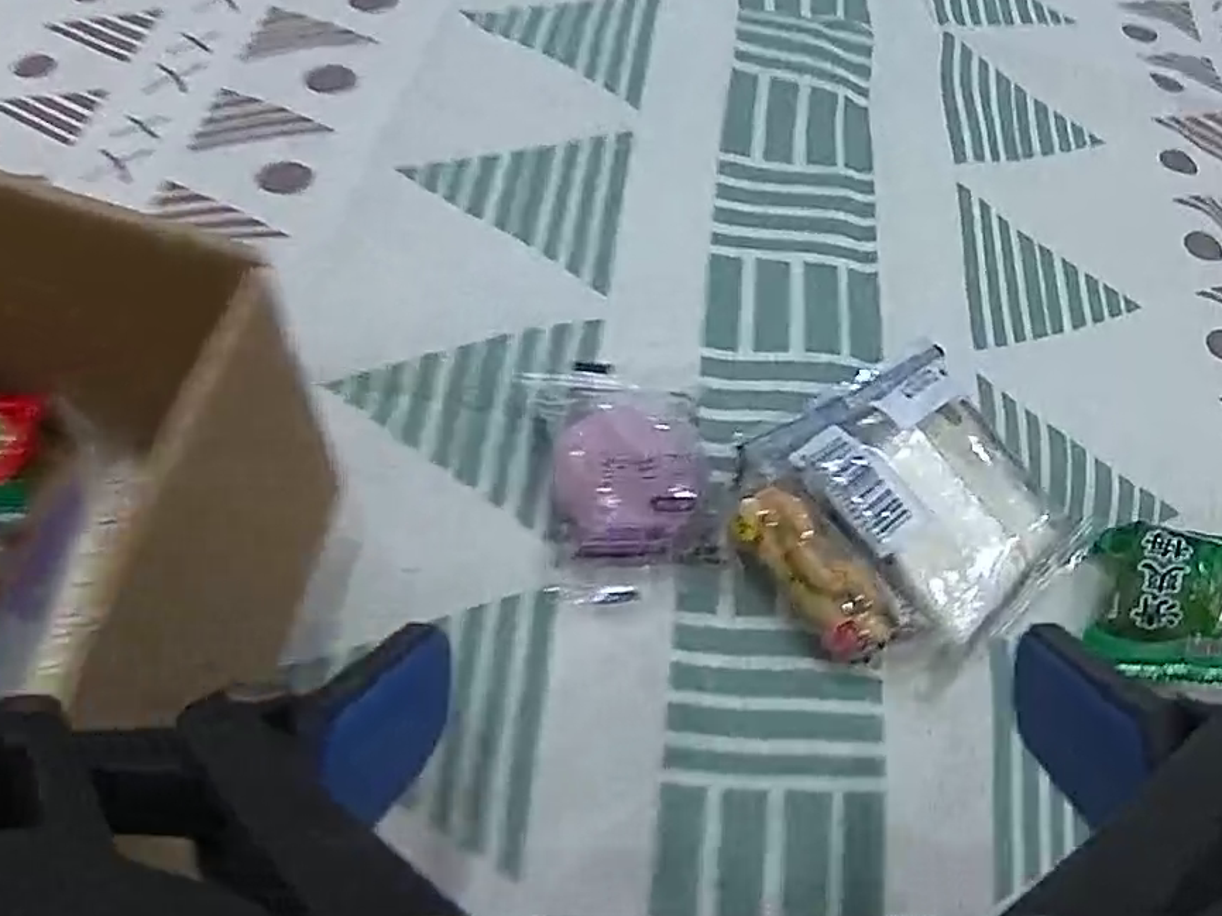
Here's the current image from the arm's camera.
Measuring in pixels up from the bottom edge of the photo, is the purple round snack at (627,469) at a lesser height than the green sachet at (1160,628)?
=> no
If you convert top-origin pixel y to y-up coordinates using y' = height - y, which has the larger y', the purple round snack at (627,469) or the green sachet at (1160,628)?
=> the purple round snack
